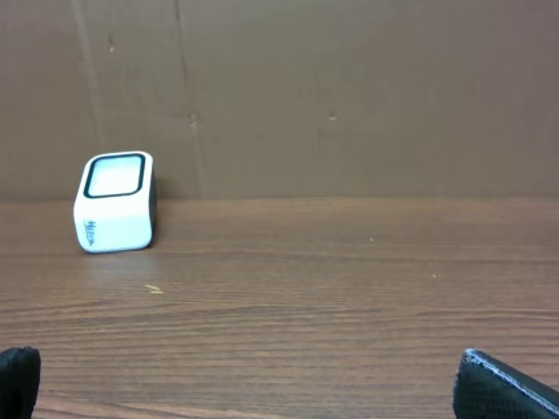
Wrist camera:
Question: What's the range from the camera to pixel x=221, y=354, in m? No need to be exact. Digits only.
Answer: 0.36

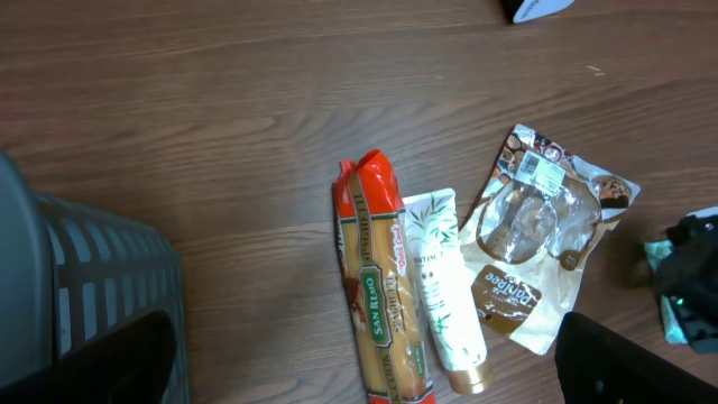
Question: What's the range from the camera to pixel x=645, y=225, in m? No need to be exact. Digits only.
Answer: 0.46

